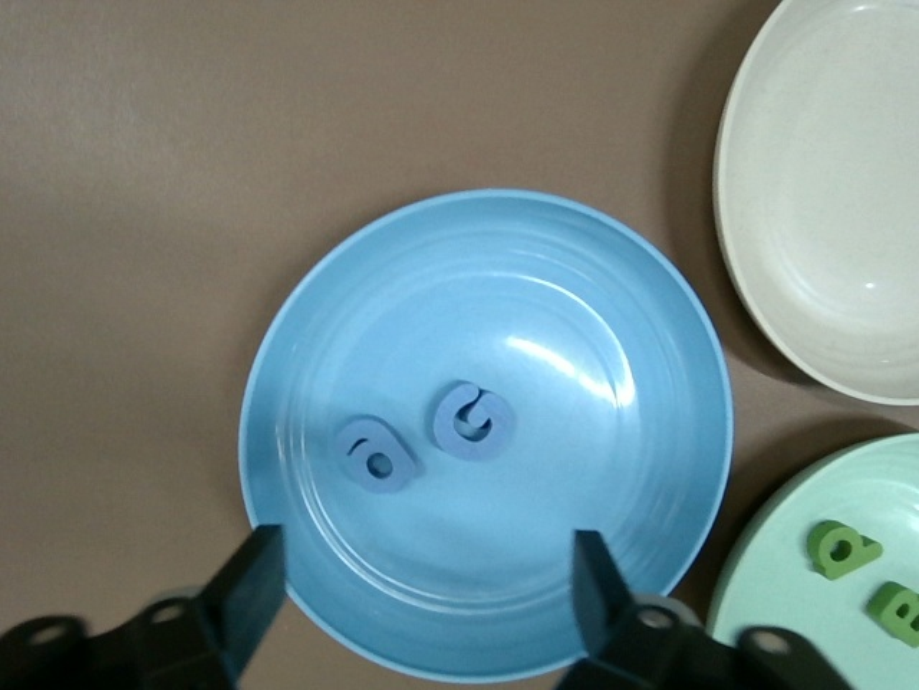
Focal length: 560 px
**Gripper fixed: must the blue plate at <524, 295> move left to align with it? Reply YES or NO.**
YES.

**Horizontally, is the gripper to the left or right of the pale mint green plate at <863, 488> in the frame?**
Left.

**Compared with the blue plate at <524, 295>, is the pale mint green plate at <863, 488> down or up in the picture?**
Down.

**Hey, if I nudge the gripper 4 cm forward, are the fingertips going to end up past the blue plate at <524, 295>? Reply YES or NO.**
NO.

